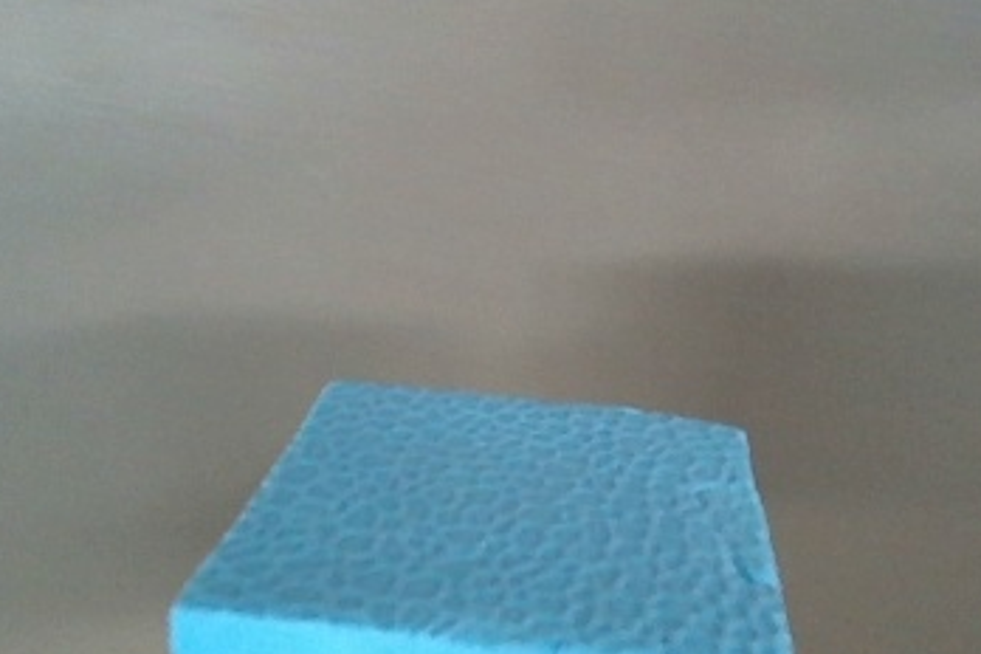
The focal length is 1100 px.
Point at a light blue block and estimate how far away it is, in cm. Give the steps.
Pixel: (458, 570)
Edge pixels: (192, 578), (776, 575)
Size in pixels = sqrt((776 - 192)^2 + (578 - 575)^2) = 584 px
Real size ≈ 6.1 cm
Depth = focal length * real size / size in pixels = 1100 * 6.1 / 584 = 11.5 cm
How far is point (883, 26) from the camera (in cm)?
24.2
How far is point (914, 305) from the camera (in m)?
0.26
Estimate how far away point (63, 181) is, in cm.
25.0
